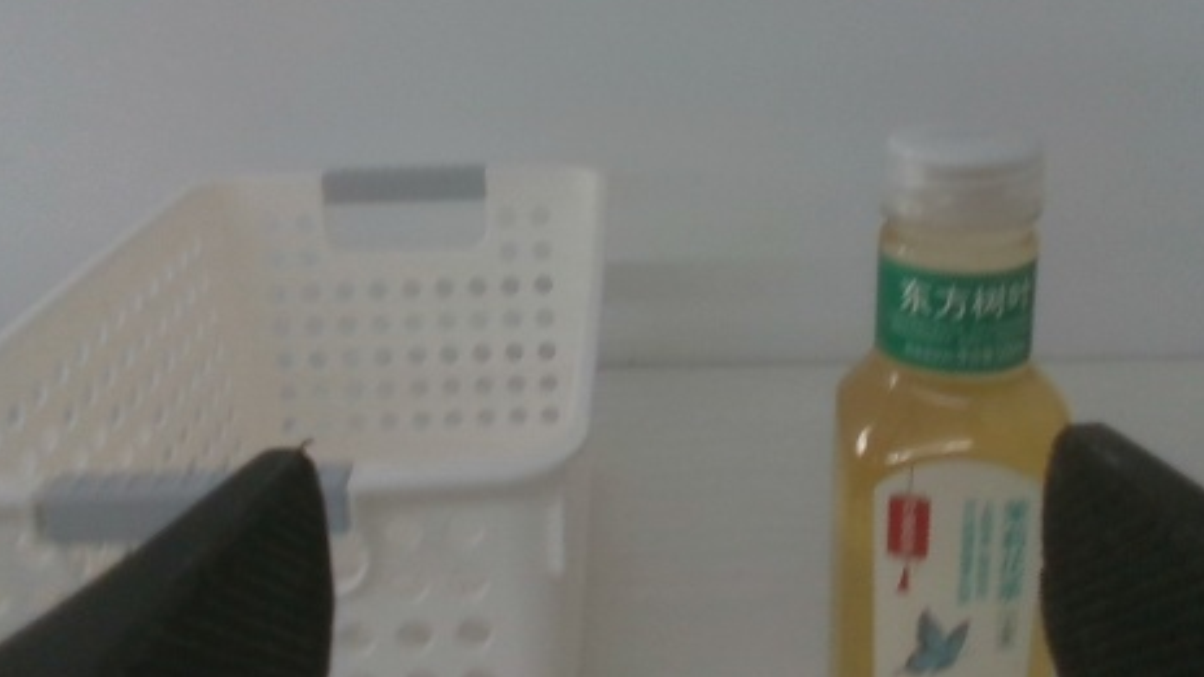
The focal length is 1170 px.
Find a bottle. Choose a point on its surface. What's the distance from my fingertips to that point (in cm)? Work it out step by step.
Where the fingertips would meet: at (687, 527), depth ≈ 11.9 cm
Bottle: at (951, 405), depth ≈ 30.5 cm
Ahead = object depth − fingertip depth = 30.5 − 11.9 = 18.6 cm
Right of the fingertips ≈ 7.5 cm
Down from the fingertips ≈ 1.7 cm
Straight-line distance = √(ahead² + right² + down²) = √(18.6² + 7.5² + 1.7²) = 20.1 cm
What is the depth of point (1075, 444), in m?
0.11
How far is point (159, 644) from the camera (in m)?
0.08
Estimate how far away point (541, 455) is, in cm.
28.9
